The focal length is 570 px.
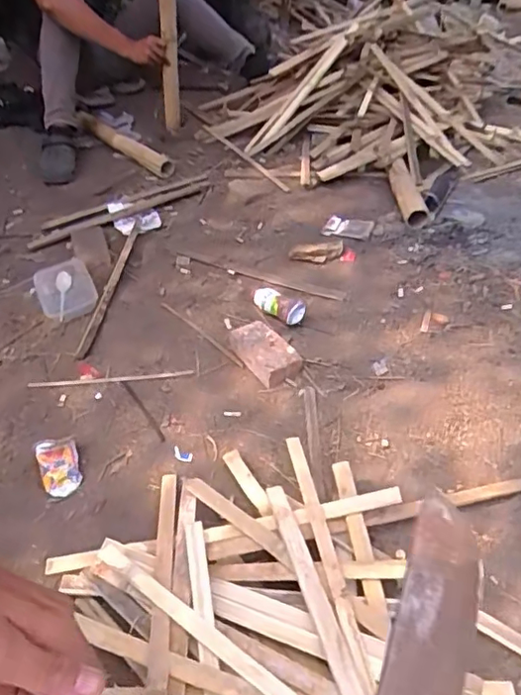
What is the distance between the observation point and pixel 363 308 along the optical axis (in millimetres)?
1258

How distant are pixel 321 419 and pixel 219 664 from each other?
462mm

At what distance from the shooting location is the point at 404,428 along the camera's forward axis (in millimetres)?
1005

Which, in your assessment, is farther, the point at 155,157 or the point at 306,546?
the point at 155,157

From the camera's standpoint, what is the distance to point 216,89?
2.380 m

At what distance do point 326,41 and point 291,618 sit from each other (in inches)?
76.20

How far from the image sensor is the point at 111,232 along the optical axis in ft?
5.184

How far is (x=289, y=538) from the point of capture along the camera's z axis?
2.576 ft

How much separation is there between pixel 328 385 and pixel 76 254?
0.800 m

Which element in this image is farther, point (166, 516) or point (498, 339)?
point (498, 339)

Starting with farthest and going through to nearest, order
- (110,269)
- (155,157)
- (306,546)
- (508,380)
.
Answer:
1. (155,157)
2. (110,269)
3. (508,380)
4. (306,546)

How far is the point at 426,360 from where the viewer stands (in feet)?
3.707

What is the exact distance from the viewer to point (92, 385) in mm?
1142

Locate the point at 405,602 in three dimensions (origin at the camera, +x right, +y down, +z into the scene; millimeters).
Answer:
(63, 111, 248)

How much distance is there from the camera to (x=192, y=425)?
103.7cm

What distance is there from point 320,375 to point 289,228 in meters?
0.580

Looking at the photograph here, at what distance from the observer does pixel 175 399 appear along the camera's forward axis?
1.099 metres

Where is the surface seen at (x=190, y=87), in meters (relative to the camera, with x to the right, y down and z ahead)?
(-0.302, -1.128, 2.501)

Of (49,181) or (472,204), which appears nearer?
(472,204)

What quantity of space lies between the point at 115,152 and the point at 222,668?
1.718 metres

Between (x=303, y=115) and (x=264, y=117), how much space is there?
248 millimetres

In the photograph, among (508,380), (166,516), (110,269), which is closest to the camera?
(166,516)

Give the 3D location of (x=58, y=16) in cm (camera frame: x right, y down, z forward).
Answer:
(-64.8, -106.5, 186.1)
